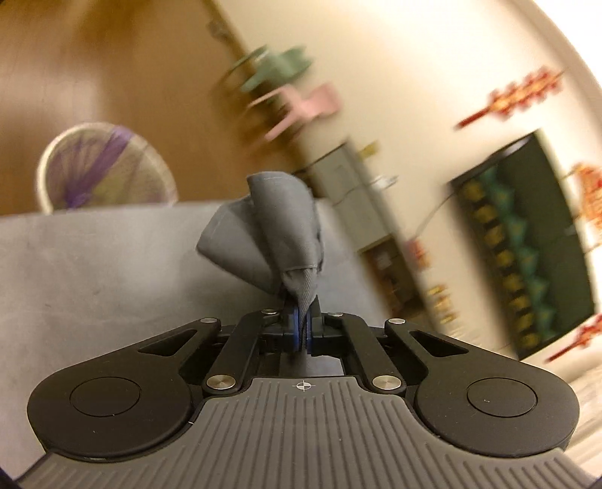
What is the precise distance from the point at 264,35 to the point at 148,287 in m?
2.725

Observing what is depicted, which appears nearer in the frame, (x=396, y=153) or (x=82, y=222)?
(x=82, y=222)

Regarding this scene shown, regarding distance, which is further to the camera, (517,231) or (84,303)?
(517,231)

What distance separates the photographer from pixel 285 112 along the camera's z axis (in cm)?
208.9

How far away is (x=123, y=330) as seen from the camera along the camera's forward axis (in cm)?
16.1

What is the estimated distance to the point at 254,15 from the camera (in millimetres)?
2098

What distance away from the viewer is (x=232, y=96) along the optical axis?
1672 millimetres

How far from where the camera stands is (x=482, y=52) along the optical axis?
1.439 meters

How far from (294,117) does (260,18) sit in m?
1.387

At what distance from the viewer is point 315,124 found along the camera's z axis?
2.046 meters

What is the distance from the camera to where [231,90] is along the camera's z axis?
1.693m

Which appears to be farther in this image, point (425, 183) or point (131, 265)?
point (425, 183)

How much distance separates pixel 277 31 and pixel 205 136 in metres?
1.623

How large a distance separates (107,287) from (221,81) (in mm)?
1883

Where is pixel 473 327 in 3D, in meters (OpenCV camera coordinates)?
(1.197, 0.636, 1.717)

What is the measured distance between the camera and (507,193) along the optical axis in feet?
4.787

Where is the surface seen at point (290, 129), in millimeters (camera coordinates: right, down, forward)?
(-135, -853, 2073)

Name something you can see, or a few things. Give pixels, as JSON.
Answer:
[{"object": "round wire basket", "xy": [105, 169]}, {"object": "grey cloth", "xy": [278, 233]}]
